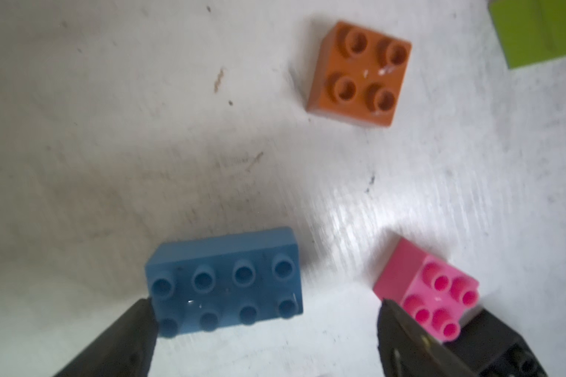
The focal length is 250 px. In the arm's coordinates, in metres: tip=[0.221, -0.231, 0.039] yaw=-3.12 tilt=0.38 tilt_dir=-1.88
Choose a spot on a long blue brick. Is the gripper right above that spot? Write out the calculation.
Long blue brick: pixel (225, 280)
Going straight down, the gripper lands at: (263, 300)
Error right in the image ≈ -0.015 m
Error up in the image ≈ 0.009 m
Image right, in the arm's axes = (cos(yaw), sin(yaw)) = (cos(-3.12), sin(-3.12)) = (-1.000, -0.022)
Image up, in the arm's axes = (-sin(yaw), cos(yaw)) = (0.022, -1.000)
Move = error right × image right + error up × image up = -0.015 × (-1.000, -0.022) + 0.009 × (0.022, -1.000) = (0.015, -0.009) m
New position = tip + move = (0.221, -0.231) + (0.015, -0.009) = (0.236, -0.240) m
Distance to move = √(0.015² + (-0.009)²) = 0.017 m
Lined up (within 0.02 m)? 0.017 < 0.02, so yes
